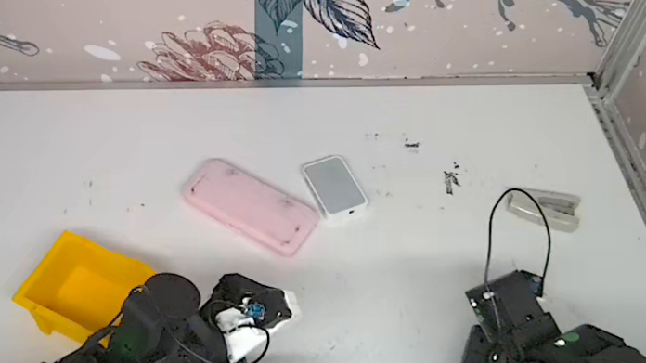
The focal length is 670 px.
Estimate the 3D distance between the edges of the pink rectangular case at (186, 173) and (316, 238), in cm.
22.9
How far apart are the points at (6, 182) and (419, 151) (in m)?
0.686
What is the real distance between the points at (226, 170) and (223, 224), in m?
0.093
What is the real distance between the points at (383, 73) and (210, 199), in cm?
43.7
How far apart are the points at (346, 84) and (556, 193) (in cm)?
41.0
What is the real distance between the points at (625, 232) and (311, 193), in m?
0.485
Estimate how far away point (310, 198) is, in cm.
107.1
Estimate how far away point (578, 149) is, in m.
1.142
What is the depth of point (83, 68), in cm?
125.0
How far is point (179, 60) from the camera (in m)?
1.241
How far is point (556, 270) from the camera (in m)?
0.997
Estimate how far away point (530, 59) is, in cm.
124.6
